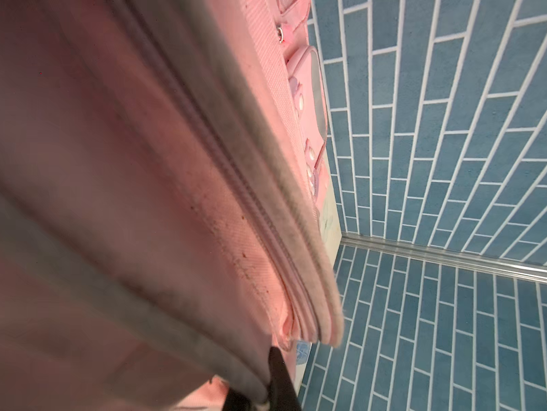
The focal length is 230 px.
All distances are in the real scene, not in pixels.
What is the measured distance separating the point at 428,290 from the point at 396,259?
0.396 ft

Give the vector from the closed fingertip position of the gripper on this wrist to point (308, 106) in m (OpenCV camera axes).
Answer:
(0.047, -0.167, 0.197)

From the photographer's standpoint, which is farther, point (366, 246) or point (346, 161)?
point (366, 246)

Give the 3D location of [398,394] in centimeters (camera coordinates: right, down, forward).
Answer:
(33.1, 46.8, 59.8)

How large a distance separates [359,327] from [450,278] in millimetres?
307

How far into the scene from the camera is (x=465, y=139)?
461mm

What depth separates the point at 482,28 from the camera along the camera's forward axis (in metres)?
0.344

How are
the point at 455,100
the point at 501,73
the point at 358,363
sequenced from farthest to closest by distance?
1. the point at 358,363
2. the point at 455,100
3. the point at 501,73

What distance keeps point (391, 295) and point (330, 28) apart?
2.276ft

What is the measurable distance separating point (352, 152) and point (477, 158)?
229 millimetres

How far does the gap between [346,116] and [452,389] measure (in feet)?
2.218

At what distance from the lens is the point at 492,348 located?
0.598 metres

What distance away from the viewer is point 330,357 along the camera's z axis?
689 mm

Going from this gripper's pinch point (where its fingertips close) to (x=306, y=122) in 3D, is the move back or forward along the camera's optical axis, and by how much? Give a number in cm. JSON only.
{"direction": "forward", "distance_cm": 19.4}

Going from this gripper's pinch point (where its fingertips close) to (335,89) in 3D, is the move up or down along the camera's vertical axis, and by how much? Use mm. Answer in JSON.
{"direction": "up", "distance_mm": 267}

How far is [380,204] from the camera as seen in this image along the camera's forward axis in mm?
687

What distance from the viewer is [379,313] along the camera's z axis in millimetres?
719

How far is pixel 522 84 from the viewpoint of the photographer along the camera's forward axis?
1.222 feet

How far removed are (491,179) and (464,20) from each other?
30.6cm

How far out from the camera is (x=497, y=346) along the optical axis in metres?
0.599

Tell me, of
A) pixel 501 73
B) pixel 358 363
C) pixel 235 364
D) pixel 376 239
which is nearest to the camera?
pixel 235 364

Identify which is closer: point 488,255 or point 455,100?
point 455,100

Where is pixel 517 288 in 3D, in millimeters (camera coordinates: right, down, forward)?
(664, 213, 656)

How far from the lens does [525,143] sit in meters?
0.431

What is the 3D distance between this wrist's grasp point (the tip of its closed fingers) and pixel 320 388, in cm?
73.2

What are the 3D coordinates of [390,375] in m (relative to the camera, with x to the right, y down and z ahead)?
(0.322, 0.439, 0.624)

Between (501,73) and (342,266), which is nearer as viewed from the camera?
(501,73)
